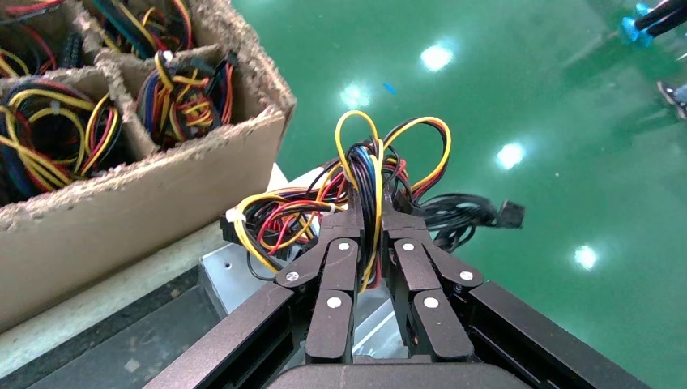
Find the distance between the grey case at (242, 275) and the camera. In metres, please. -> The grey case at (242, 275) sits about 0.306 metres away.
What's the distance to the surface at (31, 166) from the camera position? In metres, please. -> That's 0.220 metres.
What's the distance to the surface at (138, 36) from the camera position? In metres, please. -> Maybe 0.265 metres.
How much distance separates the camera from the surface at (243, 109)? In metres, please. -> Around 0.318 metres.
How far off is the surface at (433, 346) from whoever took this picture? In metres, please. -> It's about 0.075 metres away.
Please tell me the depth of the surface at (599, 364) as seen from the camera. In metres, please. -> It's roughly 0.071 metres from the lens.
Is the distance from the camera to the surface at (465, 279) smaller than the distance from the camera to the surface at (195, 250)? -> yes
